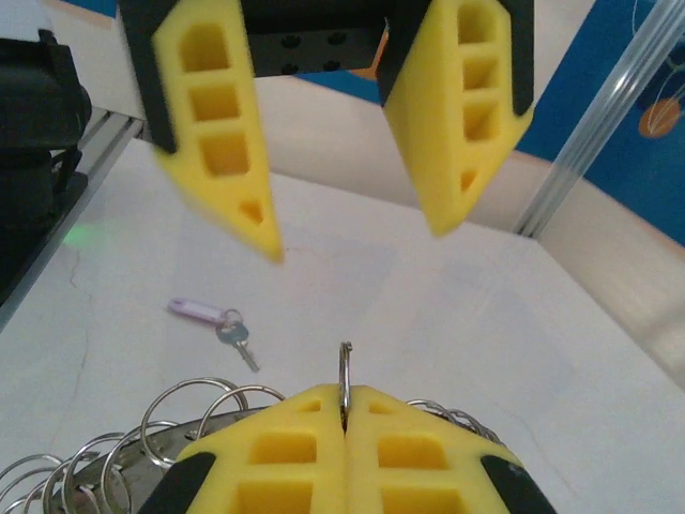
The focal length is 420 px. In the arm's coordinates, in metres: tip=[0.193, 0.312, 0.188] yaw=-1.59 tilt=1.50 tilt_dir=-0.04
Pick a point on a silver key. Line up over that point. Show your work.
Silver key: pixel (233, 334)
Spot straight below the gripper: below the picture
Offset right in the picture ≈ -0.032 m
Offset up in the picture ≈ 0.195 m
Picture right, in the arm's axes = (cos(yaw), sin(yaw)) = (cos(-1.59), sin(-1.59)) = (-0.019, -1.000)
Picture up, in the arm's axes = (-sin(yaw), cos(yaw)) = (1.000, -0.019)
Move = offset right · picture right + offset up · picture up = -0.032 · (-0.019, -1.000) + 0.195 · (1.000, -0.019) = (0.196, 0.028) m
Target = tip + move = (0.193, 0.312) + (0.196, 0.028) = (0.389, 0.340) m
Length of the move = √(0.196² + 0.028²) = 0.198 m
Lined up already (within 0.02 m)? 0.198 ≥ 0.02, so no
